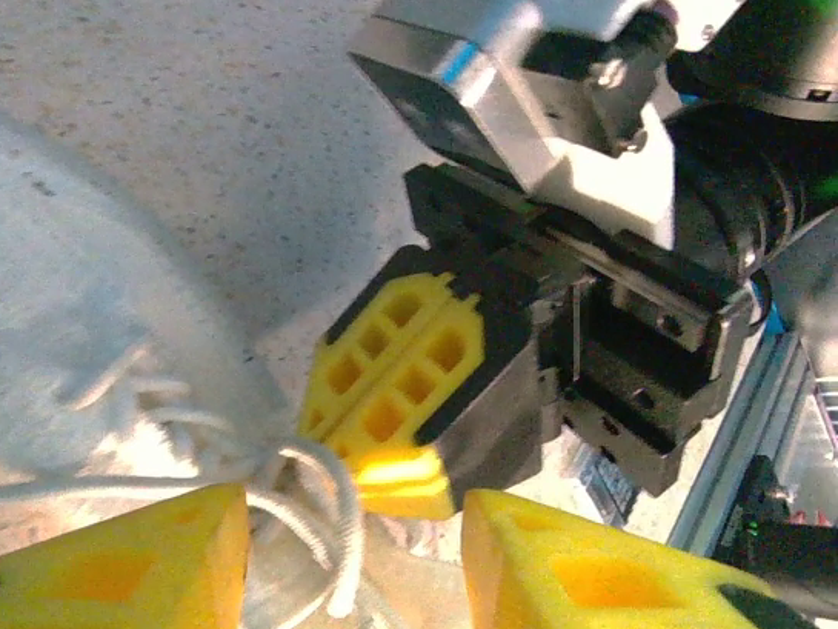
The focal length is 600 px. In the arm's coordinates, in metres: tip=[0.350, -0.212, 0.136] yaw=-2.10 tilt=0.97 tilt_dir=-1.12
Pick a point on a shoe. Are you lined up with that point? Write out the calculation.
Shoe: pixel (0, 302)
Where the gripper would land, going straight down: (102, 494)
Gap right in the image ≈ -0.040 m
Gap up in the image ≈ 0.049 m
Image right, in the arm's axes = (cos(yaw), sin(yaw)) = (cos(-2.10), sin(-2.10)) = (-0.505, -0.863)
Image up, in the arm's axes = (-sin(yaw), cos(yaw)) = (0.863, -0.505)
Move = gap right · image right + gap up · image up = -0.040 · (-0.505, -0.863) + 0.049 · (0.863, -0.505) = (0.062, 0.010) m
Target = tip + move = (0.350, -0.212) + (0.062, 0.010) = (0.412, -0.202) m
Distance to move = √(0.062² + 0.010²) = 0.063 m
Lined up (within 0.02 m)? 0.063 ≥ 0.02, so no
